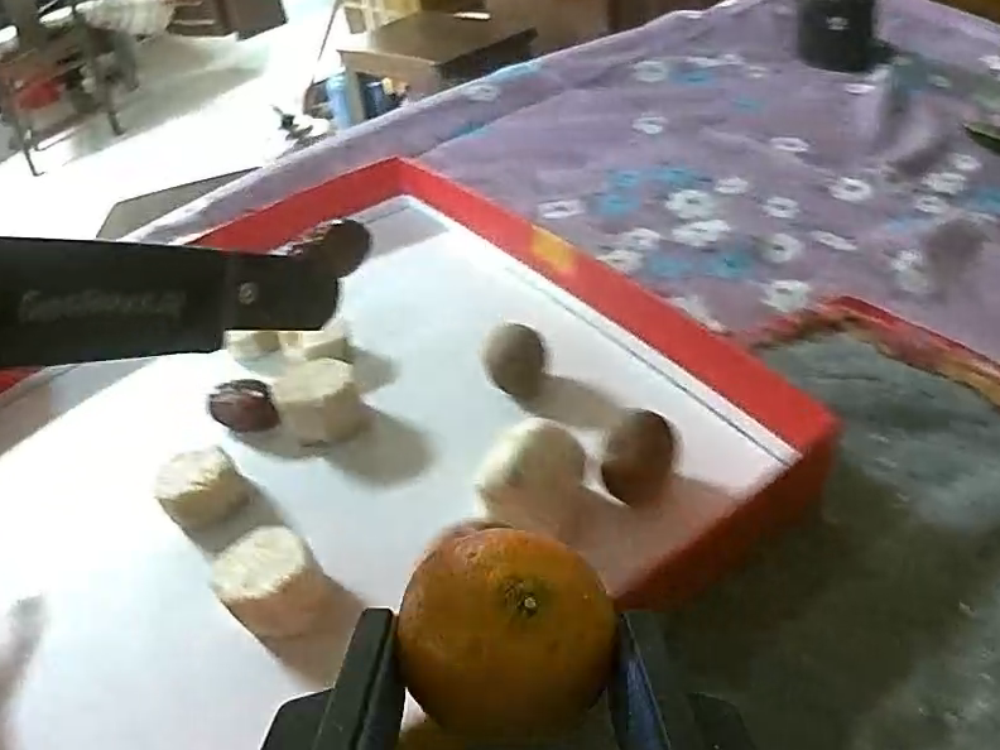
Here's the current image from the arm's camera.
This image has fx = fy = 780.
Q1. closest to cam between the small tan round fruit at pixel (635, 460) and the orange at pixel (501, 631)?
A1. The orange

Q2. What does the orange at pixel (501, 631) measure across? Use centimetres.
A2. 3.1 centimeters

